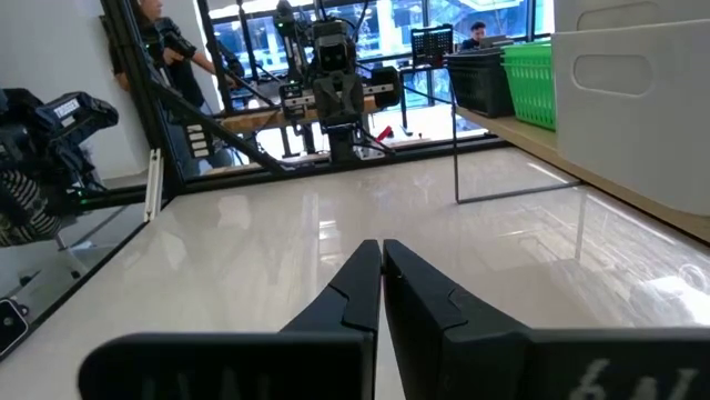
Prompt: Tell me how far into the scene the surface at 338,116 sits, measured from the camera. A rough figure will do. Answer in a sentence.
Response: Relative to the camera, the surface at 338,116 sits at a depth of 0.57 m.

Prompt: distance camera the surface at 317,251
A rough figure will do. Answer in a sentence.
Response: The surface at 317,251 is at a depth of 0.48 m.

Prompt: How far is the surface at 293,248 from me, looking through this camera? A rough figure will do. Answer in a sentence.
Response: The photo places the surface at 293,248 at a depth of 0.50 m.

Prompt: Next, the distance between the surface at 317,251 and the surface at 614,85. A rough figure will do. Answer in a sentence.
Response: Between the surface at 317,251 and the surface at 614,85, the distance is 0.37 m.

